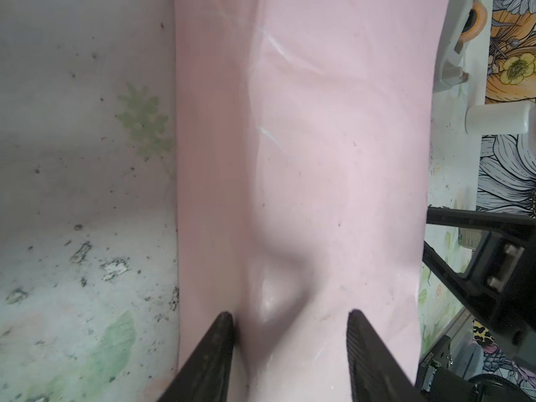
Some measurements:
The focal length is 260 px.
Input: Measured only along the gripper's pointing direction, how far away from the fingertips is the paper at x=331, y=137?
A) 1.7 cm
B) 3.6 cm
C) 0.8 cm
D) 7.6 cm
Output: B
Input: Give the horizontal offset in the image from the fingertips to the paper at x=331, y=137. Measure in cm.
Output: right: 1.7 cm
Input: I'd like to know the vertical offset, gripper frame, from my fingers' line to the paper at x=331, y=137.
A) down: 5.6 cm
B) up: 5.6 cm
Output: B
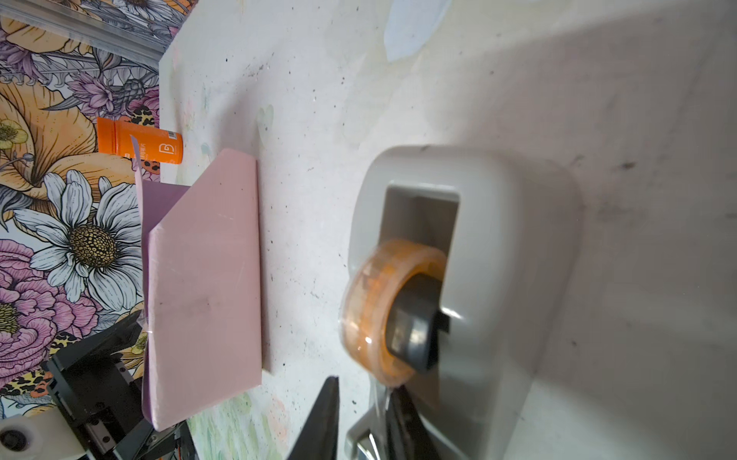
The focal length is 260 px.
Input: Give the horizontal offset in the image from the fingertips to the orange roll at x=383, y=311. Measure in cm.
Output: right: 0.7 cm
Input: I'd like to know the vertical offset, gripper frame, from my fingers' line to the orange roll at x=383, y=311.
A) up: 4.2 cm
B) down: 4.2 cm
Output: A
